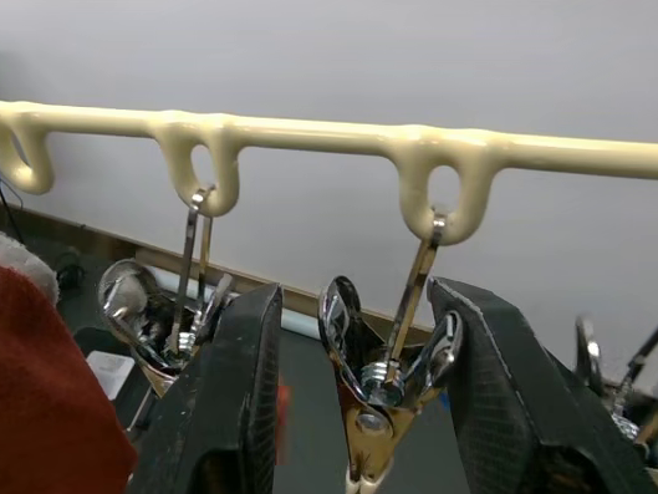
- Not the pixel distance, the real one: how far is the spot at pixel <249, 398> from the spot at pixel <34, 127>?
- around 0.104 meters
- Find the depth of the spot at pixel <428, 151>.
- around 0.100 meters
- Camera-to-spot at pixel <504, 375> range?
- around 0.069 meters
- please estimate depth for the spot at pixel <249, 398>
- around 0.066 meters
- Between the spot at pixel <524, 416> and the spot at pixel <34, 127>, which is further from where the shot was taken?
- the spot at pixel <34, 127>
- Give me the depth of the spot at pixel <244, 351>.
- around 0.073 meters
